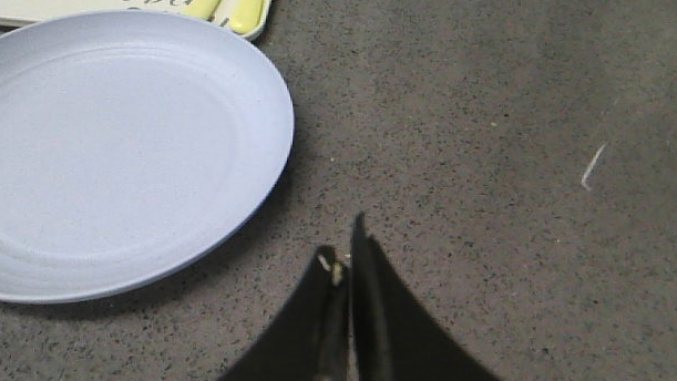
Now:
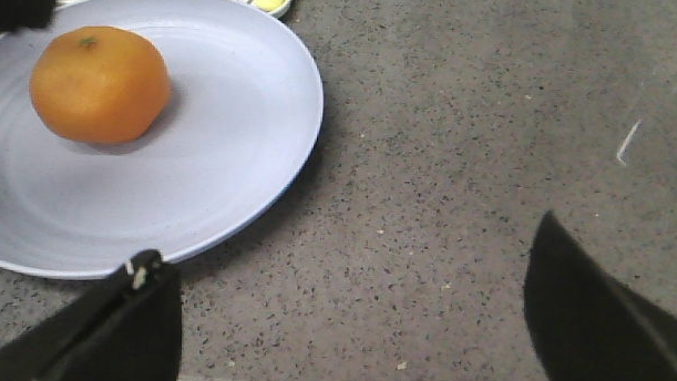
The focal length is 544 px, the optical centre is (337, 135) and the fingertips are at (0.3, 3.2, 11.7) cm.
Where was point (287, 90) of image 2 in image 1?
[258, 113]
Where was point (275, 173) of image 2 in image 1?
[243, 197]
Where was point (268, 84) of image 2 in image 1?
[240, 107]
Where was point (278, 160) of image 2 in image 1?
[247, 184]
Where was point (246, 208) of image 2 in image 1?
[213, 233]
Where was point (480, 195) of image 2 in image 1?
[446, 220]
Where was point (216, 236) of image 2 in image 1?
[182, 260]
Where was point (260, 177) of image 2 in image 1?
[228, 201]
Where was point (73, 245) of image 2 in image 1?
[35, 268]
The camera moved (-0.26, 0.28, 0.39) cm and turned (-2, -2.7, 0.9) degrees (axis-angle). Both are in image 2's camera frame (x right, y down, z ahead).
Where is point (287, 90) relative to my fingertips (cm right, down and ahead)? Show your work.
In image 1: (258, 113)
Lens distortion: small
With the camera's turn undone = (258, 113) rotated by (2, 2.7, -0.9) degrees = (283, 95)
Disparity in y = 95 − 90 = 5 px, too small to triangulate
Estimated depth ≈ 36.0 cm
Right of the camera = (x − centre x) × depth / focal length = (287 − 337) × 36.0 / 544 = -3.3 cm
Down from the camera = (y − centre y) × depth / focal length = (90 − 135) × 36.0 / 544 = -3.0 cm
Offset = (right, down, depth) − fingertips = (-3.3, -3.0, 36.0) − (0.3, 3.2, 11.7) = (-3.6, -6.2, 24.3) cm
Between the fingers? no
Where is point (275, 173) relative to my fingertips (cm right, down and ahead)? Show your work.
In image 1: (243, 197)
Lens distortion: small
With the camera's turn undone = (243, 197) rotated by (2, 2.7, -0.9) degrees = (270, 179)
Disparity in y = 179 − 173 = 6 px, too small to triangulate
Estimated depth ≈ 31.5 cm
Right of the camera = (x − centre x) × depth / focal length = (275 − 337) × 31.5 / 544 = -3.6 cm
Down from the camera = (y − centre y) × depth / focal length = (173 − 135) × 31.5 / 544 = 2.2 cm
Offset = (right, down, depth) − fingertips = (-3.6, 2.2, 31.5) − (0.3, 3.2, 11.7) = (-3.9, -1.0, 19.8) cm
Between the fingers? no
